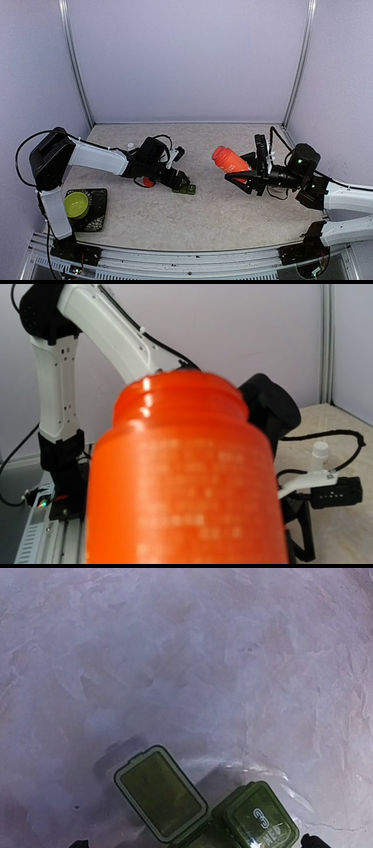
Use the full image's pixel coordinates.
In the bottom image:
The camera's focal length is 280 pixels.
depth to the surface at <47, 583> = 16 cm
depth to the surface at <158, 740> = 15 cm
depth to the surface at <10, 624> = 14 cm
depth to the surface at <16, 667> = 14 cm
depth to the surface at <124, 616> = 17 cm
